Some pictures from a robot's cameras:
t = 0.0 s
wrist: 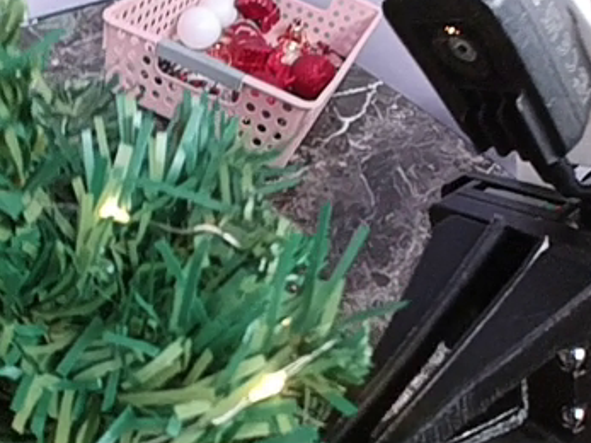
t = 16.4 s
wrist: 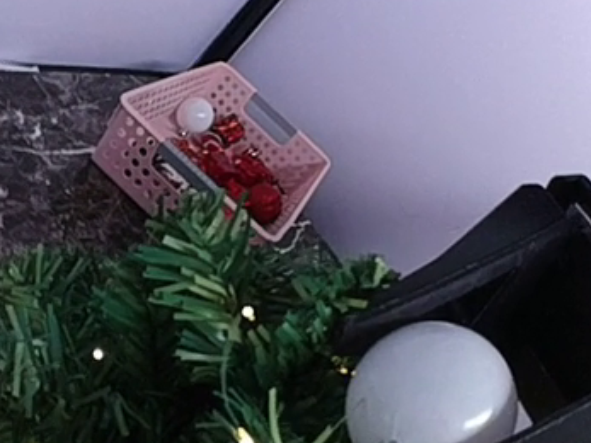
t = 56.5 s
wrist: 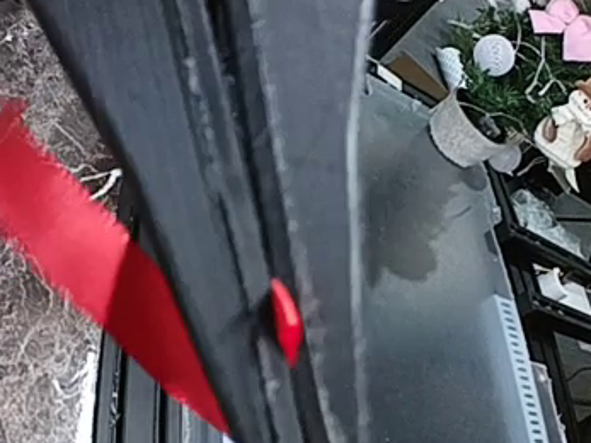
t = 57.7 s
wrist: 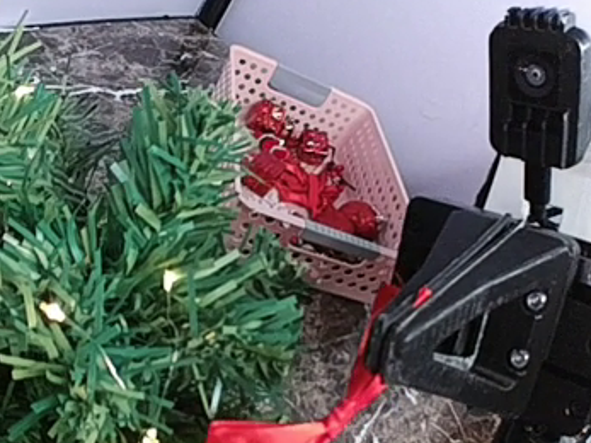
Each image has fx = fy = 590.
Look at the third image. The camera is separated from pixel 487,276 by 691 millimetres.
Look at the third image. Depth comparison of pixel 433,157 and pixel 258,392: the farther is pixel 433,157.
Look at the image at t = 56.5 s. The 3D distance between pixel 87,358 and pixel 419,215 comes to 436 millimetres.
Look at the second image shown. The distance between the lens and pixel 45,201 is 495 millimetres.
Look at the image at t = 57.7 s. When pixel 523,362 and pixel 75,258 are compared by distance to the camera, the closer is pixel 75,258.
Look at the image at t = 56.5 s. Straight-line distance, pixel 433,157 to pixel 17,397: 613 millimetres.
